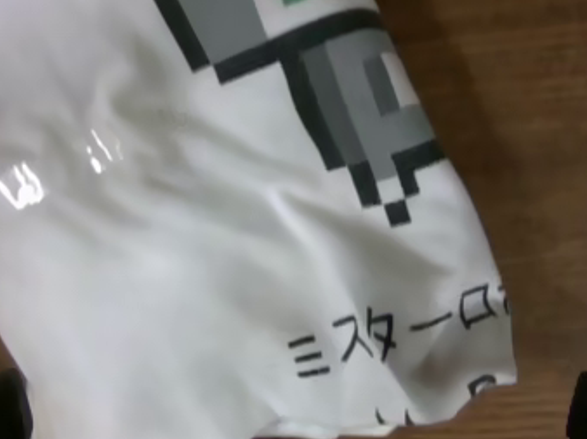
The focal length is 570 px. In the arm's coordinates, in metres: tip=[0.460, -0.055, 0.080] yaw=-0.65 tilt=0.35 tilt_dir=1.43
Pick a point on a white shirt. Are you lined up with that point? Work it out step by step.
White shirt: at (198, 212)
Going straight down, the gripper lands at: (351, 296)
Error right in the picture ≈ -0.041 m
Error up in the picture ≈ 0.021 m
Picture right, in the arm's axes = (cos(yaw), sin(yaw)) = (cos(-0.65), sin(-0.65)) = (0.796, -0.605)
Picture up, in the arm's axes = (-sin(yaw), cos(yaw)) = (0.605, 0.796)
Move = error right × picture right + error up × picture up = -0.041 × (0.796, -0.605) + 0.021 × (0.605, 0.796) = (-0.020, 0.042) m
New position = tip + move = (0.460, -0.055) + (-0.020, 0.042) = (0.440, -0.013) m
Length of the move = √((-0.020)² + 0.042²) = 0.047 m
Lined up (within 0.02 m)? 0.047 ≥ 0.02, so no
